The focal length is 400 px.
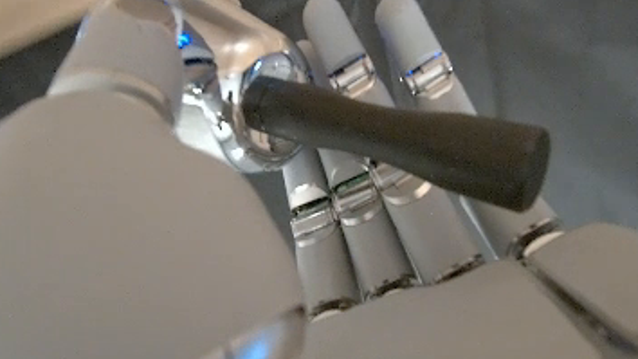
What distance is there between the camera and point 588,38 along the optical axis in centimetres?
38.0

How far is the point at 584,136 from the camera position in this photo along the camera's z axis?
1.300 ft

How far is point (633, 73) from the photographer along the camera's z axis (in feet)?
1.22

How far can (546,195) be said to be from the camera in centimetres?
42.1

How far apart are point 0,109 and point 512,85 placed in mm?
767

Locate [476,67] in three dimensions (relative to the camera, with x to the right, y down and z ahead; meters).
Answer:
(0.169, -0.110, 0.421)

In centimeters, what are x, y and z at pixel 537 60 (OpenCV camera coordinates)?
(22.4, -11.1, 39.9)

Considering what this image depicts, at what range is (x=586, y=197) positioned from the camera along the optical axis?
406 millimetres

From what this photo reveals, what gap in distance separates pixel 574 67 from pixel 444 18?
137 millimetres

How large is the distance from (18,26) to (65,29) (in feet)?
0.18

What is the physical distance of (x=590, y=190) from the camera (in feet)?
1.32

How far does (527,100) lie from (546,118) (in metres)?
0.03

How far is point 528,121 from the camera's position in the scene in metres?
0.41

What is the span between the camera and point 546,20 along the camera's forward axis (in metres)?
0.39

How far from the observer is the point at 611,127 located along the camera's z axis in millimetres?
386

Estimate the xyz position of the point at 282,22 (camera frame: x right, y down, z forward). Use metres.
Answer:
(-0.043, -0.174, 0.491)
